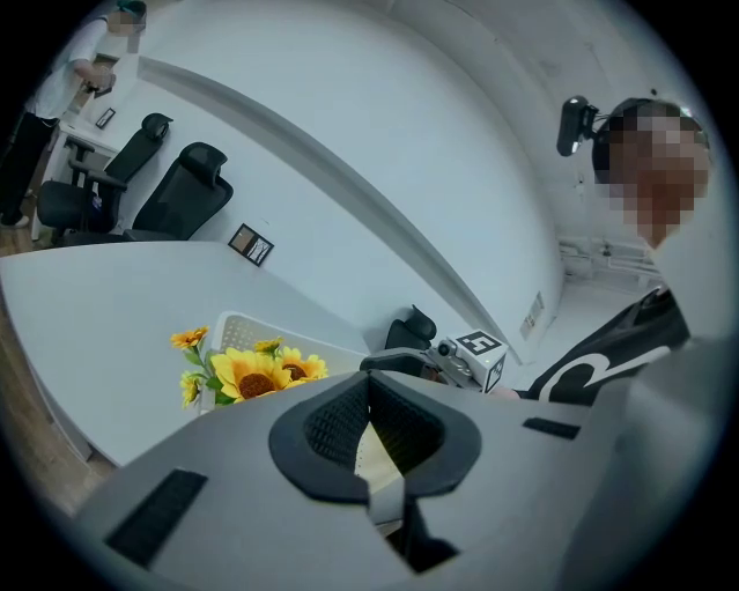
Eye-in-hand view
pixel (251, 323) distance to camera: 23cm.
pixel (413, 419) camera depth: 7cm.
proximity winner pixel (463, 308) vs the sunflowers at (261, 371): The sunflowers at (261, 371).
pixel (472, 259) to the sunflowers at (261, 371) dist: 134cm.
